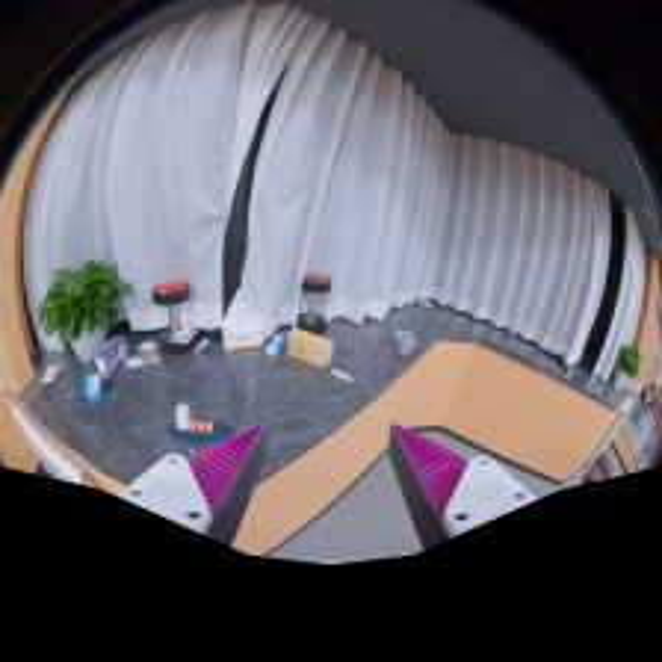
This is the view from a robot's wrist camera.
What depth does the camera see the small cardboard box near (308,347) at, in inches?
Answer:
The range from the camera to the small cardboard box near (308,347) is 39.8 in.
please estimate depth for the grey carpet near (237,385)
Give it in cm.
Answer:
The depth of the grey carpet near (237,385) is 83.4 cm.
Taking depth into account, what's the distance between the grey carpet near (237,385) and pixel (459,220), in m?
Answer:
The vector from the grey carpet near (237,385) to pixel (459,220) has a length of 1.935 m.
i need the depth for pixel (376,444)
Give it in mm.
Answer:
In this image, the depth of pixel (376,444) is roughly 1384 mm.
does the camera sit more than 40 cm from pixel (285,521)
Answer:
Yep.
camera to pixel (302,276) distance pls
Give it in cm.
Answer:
Pixel (302,276) is at a depth of 112.9 cm.
